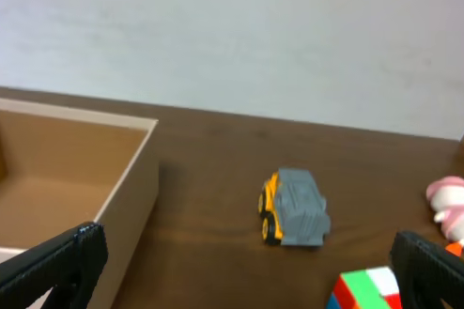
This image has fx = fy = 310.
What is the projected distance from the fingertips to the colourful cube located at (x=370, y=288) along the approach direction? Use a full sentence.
Measured along the approach axis, the fingertips are short of the colourful cube located at (x=370, y=288) by 10.2 cm.

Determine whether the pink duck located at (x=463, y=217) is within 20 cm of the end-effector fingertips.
no

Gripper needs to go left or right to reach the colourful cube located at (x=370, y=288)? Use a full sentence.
Compared with the jaws, the colourful cube located at (x=370, y=288) is off to the right.

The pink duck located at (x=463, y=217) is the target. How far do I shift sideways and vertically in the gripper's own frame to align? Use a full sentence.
The sideways and vertical offset from the gripper's axis to the pink duck located at (x=463, y=217) is 25.3 cm right and 16.0 cm down.

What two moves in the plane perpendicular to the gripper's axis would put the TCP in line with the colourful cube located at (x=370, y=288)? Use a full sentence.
The sideways and vertical offset from the gripper's axis to the colourful cube located at (x=370, y=288) is 10.0 cm right and 14.1 cm down.

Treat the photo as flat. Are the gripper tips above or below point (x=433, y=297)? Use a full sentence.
In the photo, the gripper tips are above point (x=433, y=297).

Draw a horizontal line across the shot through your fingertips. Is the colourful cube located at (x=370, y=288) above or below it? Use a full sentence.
In the shot, the colourful cube located at (x=370, y=288) is below the fingertips.

